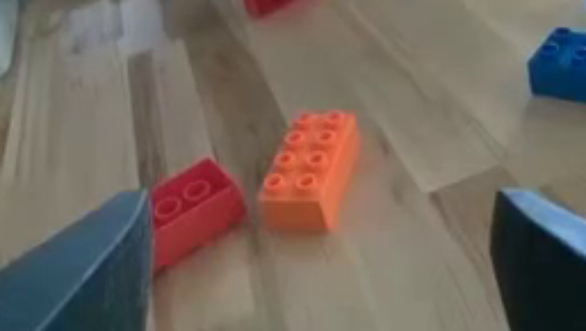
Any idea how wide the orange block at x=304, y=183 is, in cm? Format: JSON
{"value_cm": 3.7}
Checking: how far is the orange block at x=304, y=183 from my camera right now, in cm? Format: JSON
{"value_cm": 33.8}
